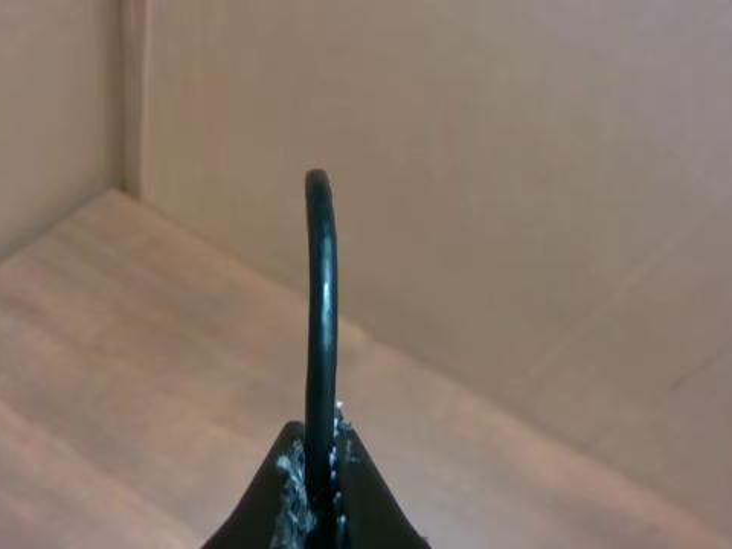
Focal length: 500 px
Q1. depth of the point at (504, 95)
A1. 52 cm

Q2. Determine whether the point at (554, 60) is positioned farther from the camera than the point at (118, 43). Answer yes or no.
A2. No

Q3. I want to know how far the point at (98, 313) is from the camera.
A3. 66 cm

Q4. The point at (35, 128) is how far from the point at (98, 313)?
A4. 26 cm

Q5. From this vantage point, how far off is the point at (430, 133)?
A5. 57 cm

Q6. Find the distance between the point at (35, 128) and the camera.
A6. 63 cm

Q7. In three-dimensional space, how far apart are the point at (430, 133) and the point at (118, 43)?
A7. 47 cm

